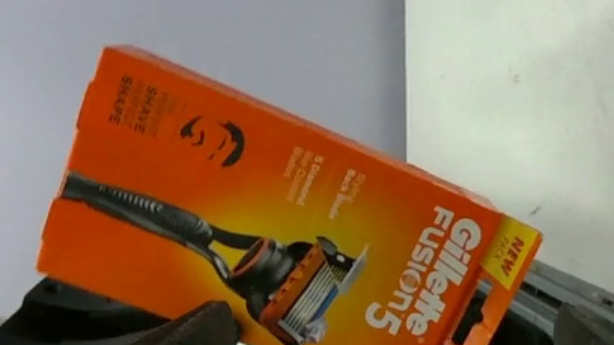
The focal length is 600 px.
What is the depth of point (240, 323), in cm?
25.9
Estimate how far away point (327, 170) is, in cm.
24.5
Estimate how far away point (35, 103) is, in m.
0.658
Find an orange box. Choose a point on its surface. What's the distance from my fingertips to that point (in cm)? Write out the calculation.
Where the fingertips would meet: at (382, 308), depth ≈ 14.9 cm
Orange box: at (345, 256), depth ≈ 25.5 cm
Ahead = object depth − fingertip depth = 25.5 − 14.9 = 10.6 cm
Right of the fingertips ≈ -1.8 cm
Down from the fingertips ≈ -0.9 cm
Total distance = √(ahead² + right² + down²) = √(10.6² + (-1.8)² + (-0.9)²) = 10.8 cm
